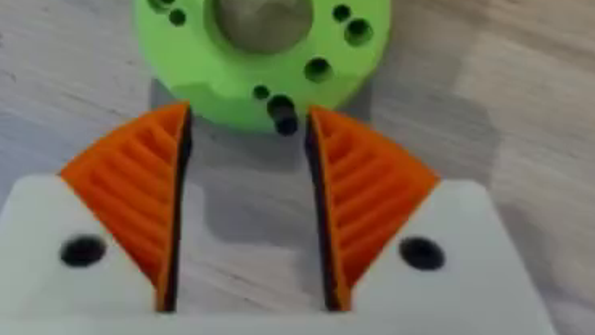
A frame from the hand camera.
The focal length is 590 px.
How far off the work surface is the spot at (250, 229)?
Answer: Roughly 0.000 m
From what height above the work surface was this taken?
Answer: Roughly 0.217 m
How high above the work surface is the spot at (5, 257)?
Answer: Roughly 0.132 m
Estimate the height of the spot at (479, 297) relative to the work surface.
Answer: Roughly 0.132 m
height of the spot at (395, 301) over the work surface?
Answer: Roughly 0.135 m
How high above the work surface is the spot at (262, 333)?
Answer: Roughly 0.147 m
